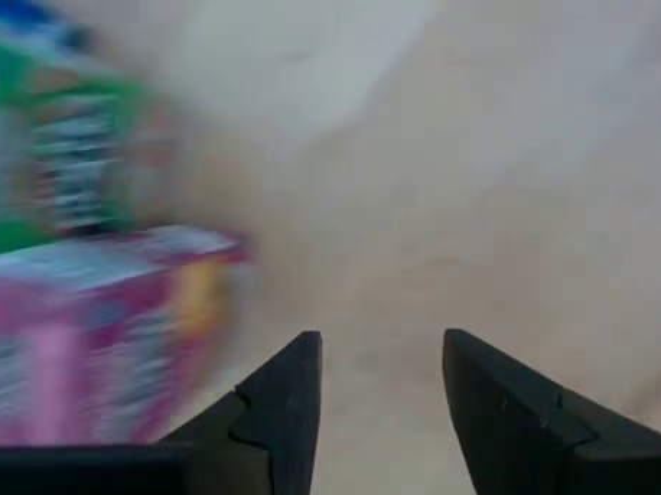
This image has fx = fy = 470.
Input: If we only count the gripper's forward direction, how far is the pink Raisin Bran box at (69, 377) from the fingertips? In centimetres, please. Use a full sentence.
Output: The remaining forward travel before the fingers are even with the pink Raisin Bran box at (69, 377) is 1.5 cm.
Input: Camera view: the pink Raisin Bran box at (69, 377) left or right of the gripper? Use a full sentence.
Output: Measured against the claw, the pink Raisin Bran box at (69, 377) lies left.
